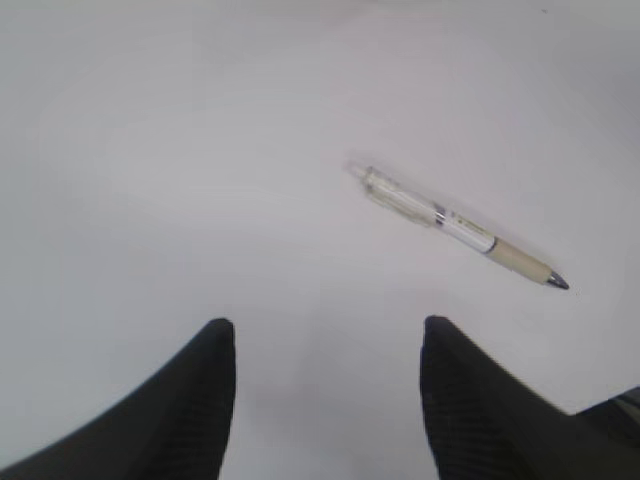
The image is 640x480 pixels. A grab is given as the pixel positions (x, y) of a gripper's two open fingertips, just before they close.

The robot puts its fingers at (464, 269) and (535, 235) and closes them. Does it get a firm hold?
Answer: No

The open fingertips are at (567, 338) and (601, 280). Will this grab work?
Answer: No

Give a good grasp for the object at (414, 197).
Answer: [[452, 259], [479, 205]]

